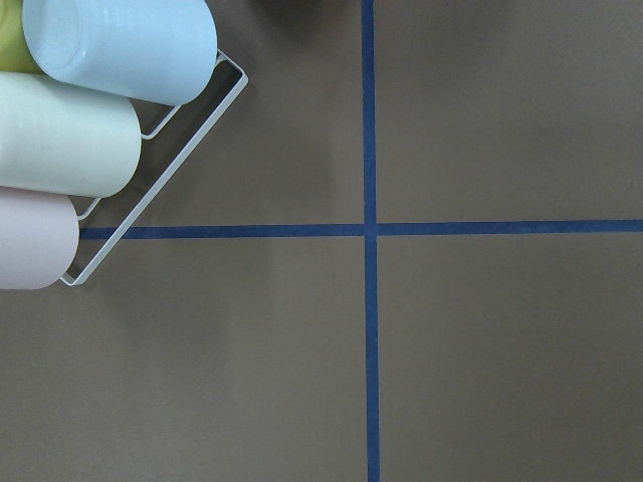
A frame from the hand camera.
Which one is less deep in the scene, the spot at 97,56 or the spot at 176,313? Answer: Pretty sure it's the spot at 97,56.
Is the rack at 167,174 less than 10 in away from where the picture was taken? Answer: no
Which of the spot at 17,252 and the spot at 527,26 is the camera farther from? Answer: The spot at 527,26 is deeper.
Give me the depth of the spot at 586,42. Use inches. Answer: About 14.4 in.
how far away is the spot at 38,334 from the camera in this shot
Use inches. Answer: The spot at 38,334 sits about 15.6 in away.
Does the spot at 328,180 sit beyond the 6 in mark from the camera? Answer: yes
